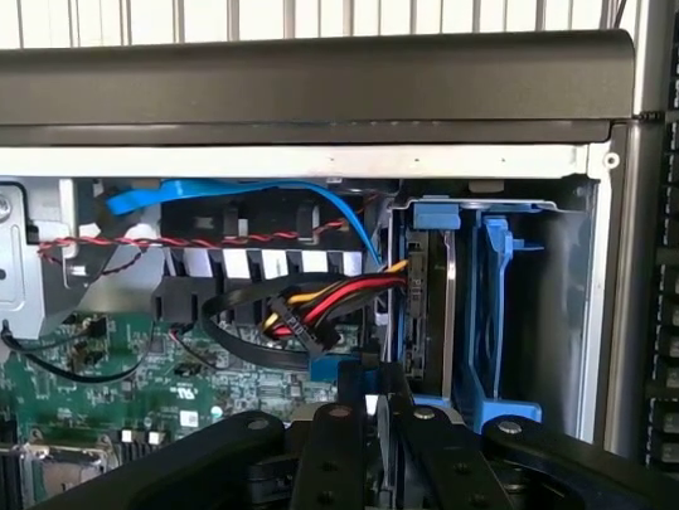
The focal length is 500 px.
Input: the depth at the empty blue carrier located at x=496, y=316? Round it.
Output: ~21 centimetres
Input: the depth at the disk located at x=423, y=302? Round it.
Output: ~19 centimetres
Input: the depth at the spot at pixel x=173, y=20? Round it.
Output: ~34 centimetres
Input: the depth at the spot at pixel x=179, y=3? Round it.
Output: ~34 centimetres
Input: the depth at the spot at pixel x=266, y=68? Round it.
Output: ~17 centimetres
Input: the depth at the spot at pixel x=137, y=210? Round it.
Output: ~25 centimetres
